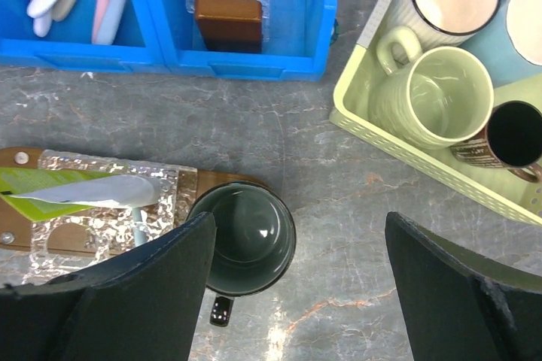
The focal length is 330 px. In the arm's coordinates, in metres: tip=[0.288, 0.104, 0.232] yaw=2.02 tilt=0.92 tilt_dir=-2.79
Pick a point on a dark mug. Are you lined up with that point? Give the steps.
Dark mug: pixel (510, 143)
Where the gripper would land if lowered vertically: (283, 205)
Offset right in the picture: about 0.250 m
Offset up in the picture: about 0.064 m
Picture right, in the arm's axes = (cos(yaw), sin(yaw)) = (cos(2.02), sin(2.02)) = (-0.434, 0.901)
Picture up, in the arm's axes = (-sin(yaw), cos(yaw)) = (-0.901, -0.434)
Move = offset right * picture right + offset up * picture up = 0.250 * (-0.434, 0.901) + 0.064 * (-0.901, -0.434) = (-0.166, 0.197) m
Target = tip + move = (0.288, 0.104) + (-0.166, 0.197) = (0.122, 0.301) m
Length of the move = sqrt((-0.166)^2 + 0.197^2) = 0.258 m
Lined up (within 0.02 m)? 0.258 >= 0.02, so no
